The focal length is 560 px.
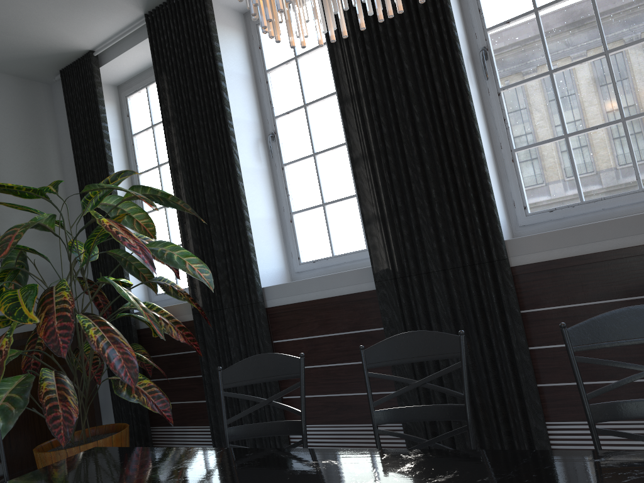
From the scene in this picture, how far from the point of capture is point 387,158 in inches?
117

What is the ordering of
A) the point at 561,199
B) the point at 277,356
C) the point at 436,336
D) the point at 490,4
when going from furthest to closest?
the point at 490,4 → the point at 561,199 → the point at 277,356 → the point at 436,336

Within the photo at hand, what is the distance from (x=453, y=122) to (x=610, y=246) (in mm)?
912

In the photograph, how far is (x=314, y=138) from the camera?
12.3 feet

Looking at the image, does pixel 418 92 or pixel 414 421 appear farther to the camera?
pixel 418 92

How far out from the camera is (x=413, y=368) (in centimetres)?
292

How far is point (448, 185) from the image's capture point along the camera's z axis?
9.22ft

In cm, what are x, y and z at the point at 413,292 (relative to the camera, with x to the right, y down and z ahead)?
(48, 38, 289)

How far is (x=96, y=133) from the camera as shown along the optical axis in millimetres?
4416

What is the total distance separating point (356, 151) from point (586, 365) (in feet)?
5.07

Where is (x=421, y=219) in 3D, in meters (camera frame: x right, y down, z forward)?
(0.51, 0.00, 2.85)

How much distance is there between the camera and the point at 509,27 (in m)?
3.02

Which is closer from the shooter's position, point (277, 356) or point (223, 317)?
point (277, 356)

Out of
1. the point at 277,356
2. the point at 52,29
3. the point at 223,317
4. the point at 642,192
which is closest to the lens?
the point at 277,356

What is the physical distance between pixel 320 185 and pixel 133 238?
4.23 feet

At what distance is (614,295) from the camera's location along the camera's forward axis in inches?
95.7

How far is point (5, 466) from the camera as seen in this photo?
2151 millimetres

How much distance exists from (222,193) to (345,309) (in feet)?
3.69

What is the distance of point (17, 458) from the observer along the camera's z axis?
3.94 m

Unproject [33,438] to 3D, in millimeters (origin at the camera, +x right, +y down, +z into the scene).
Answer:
(-2105, 1598, 4069)

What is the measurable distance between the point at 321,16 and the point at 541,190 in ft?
6.82

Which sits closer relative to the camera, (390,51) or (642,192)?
(642,192)

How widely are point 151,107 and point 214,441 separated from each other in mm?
2703
